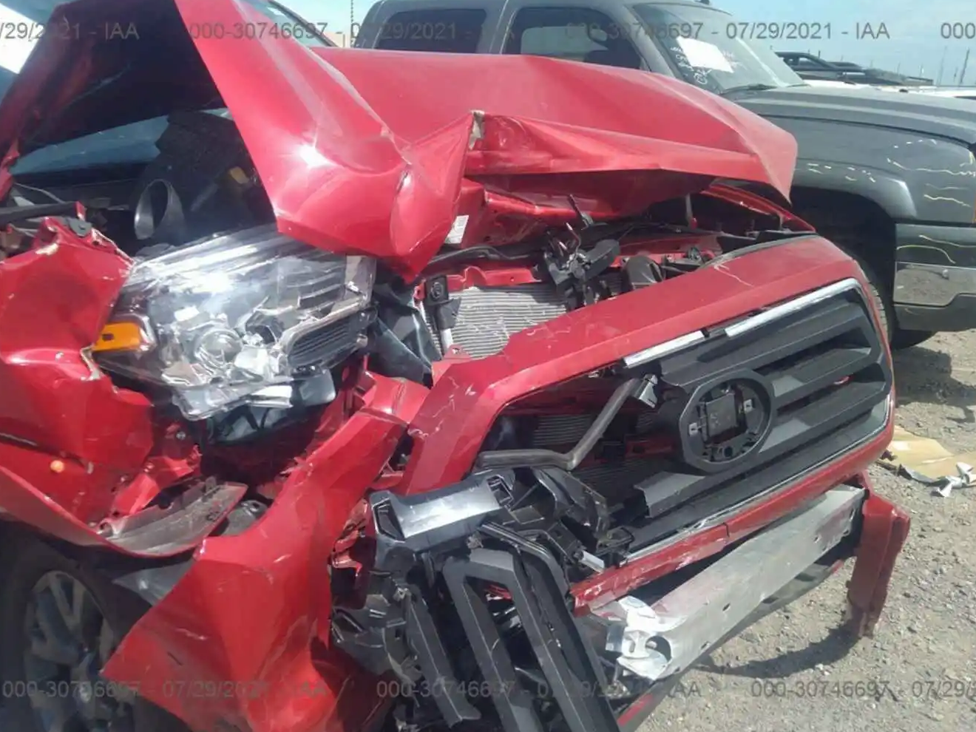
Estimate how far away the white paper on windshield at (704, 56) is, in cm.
587.5
